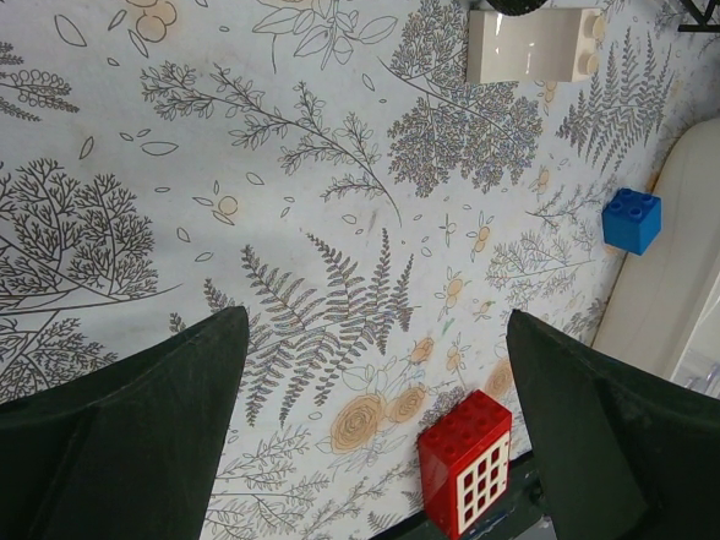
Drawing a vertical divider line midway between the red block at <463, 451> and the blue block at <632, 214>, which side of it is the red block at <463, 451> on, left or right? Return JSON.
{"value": "left"}
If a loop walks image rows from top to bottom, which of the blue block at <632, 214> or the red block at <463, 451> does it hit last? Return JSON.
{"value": "the red block"}
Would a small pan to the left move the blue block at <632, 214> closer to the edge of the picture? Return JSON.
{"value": "yes"}
